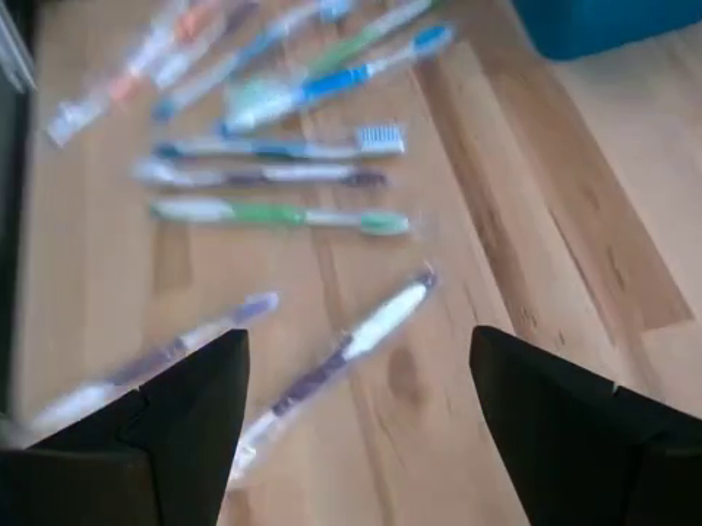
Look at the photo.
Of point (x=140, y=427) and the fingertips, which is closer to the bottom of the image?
Point (x=140, y=427) is nearer the bottom of the image than the fingertips.

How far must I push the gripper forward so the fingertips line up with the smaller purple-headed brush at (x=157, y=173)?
It's 25.4 centimetres.

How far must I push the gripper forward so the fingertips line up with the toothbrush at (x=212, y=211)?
It's 21.9 centimetres.

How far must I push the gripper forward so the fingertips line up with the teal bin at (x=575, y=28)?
It's 22.1 centimetres.

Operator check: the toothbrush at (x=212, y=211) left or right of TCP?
Left, judging by the image.

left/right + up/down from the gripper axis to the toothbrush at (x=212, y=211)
Move 8.7 centimetres to the left and 2.5 centimetres down.

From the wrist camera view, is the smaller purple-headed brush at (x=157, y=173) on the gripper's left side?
Yes

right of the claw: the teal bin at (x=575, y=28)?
Yes

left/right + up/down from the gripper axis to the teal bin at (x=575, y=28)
To center the teal bin at (x=575, y=28) on the tool axis, the gripper moves 14.2 centimetres to the right and 8.9 centimetres up.

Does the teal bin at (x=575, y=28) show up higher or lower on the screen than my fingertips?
The teal bin at (x=575, y=28) is higher in the photo.

